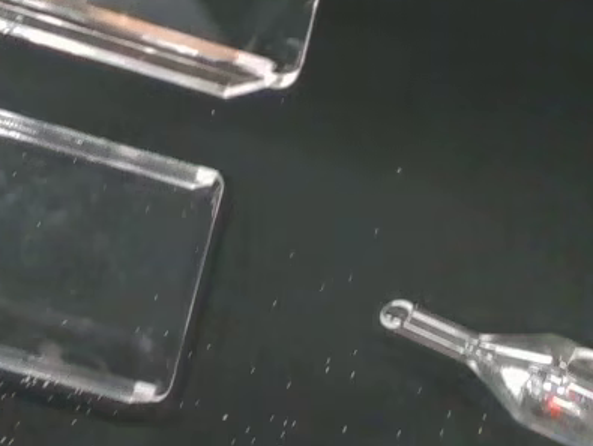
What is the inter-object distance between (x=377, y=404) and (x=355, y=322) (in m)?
0.032

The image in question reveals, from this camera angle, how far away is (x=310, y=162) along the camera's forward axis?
386mm

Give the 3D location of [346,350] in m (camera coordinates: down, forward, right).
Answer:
(0.048, 0.354, 0.019)

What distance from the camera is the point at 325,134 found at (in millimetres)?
395

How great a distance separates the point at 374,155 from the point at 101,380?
5.96 inches

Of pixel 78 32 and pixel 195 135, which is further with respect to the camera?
pixel 195 135

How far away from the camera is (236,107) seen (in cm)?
39.0

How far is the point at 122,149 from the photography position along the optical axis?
366 mm

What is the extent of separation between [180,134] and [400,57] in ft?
0.374

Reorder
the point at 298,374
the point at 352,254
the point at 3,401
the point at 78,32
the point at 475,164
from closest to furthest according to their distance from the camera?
the point at 78,32
the point at 3,401
the point at 298,374
the point at 352,254
the point at 475,164

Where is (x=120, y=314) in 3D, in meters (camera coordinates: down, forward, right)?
(0.034, 0.336, -0.065)

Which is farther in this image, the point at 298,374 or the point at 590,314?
the point at 590,314

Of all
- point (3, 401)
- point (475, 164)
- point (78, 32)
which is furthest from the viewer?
point (475, 164)

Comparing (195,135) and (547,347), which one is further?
(195,135)

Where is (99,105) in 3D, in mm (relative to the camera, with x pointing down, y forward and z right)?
(-48, 373, -81)

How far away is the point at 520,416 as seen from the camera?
357mm

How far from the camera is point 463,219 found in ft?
1.289

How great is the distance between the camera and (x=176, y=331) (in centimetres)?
33.9

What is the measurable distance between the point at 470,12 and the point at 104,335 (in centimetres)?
24.0

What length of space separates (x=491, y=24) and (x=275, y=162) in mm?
141

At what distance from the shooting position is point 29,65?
373 mm

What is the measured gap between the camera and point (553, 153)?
42.1 cm

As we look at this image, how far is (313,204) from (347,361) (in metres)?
0.066
